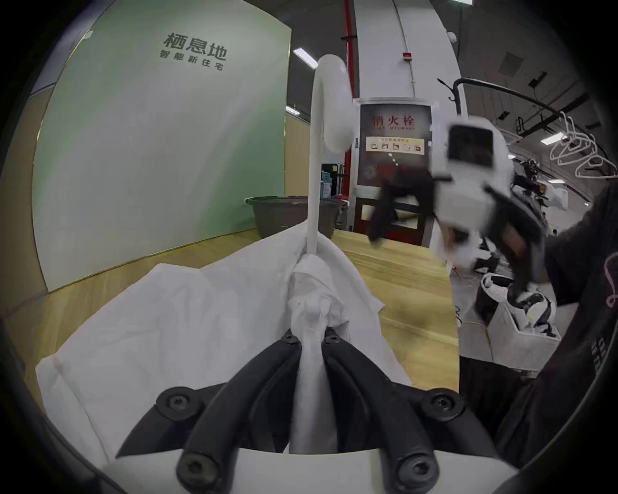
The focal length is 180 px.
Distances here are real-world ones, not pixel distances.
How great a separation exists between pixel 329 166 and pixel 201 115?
11.869ft

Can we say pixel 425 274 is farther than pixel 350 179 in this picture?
No

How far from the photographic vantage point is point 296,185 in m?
1.101

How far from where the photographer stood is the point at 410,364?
0.594 ft

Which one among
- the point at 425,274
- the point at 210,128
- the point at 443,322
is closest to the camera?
the point at 443,322

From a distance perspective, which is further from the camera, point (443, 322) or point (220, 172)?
point (220, 172)

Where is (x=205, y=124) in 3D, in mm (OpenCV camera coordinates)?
(-390, -466, 516)

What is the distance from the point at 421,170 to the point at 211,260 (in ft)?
1.698

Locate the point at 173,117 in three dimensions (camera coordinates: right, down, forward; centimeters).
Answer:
(-46.4, -44.8, 40.6)

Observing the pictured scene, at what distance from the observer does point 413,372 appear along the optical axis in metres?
0.168

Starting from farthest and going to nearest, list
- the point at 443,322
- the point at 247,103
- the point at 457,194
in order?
1. the point at 247,103
2. the point at 443,322
3. the point at 457,194

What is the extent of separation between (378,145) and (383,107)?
33.4cm

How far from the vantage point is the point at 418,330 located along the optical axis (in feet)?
0.785

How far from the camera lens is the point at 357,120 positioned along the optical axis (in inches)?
47.30

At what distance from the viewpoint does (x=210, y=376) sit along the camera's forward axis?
0.137 metres

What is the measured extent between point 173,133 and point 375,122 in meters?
1.337

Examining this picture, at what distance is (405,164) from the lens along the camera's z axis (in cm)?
112.7

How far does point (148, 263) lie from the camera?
409 millimetres

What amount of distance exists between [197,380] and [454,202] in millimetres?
289

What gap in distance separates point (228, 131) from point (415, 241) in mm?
1361

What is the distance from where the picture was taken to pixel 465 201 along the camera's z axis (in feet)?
0.364

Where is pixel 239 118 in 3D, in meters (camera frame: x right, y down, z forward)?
(-0.301, -0.558, 0.624)

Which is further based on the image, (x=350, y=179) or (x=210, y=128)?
(x=350, y=179)
